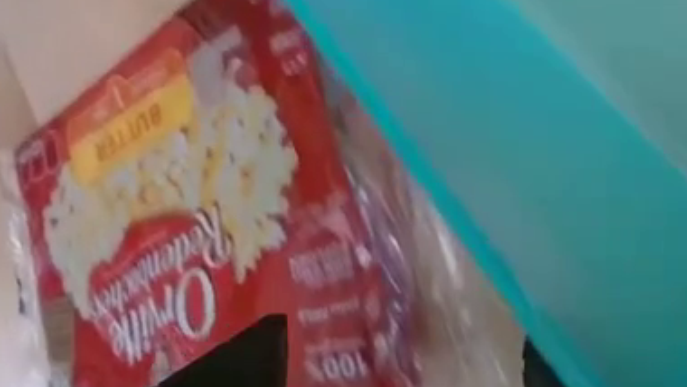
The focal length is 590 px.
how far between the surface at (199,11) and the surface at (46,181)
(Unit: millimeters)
Straight line: 94 mm.
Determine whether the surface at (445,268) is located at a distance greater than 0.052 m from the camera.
yes
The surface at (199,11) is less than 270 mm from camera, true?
yes
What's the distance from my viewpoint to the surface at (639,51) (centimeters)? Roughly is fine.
It's roughly 9 cm from the lens.
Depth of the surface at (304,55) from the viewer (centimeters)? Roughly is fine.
Somewhere near 13 cm.
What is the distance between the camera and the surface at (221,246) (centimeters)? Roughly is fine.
The depth is 15 cm.
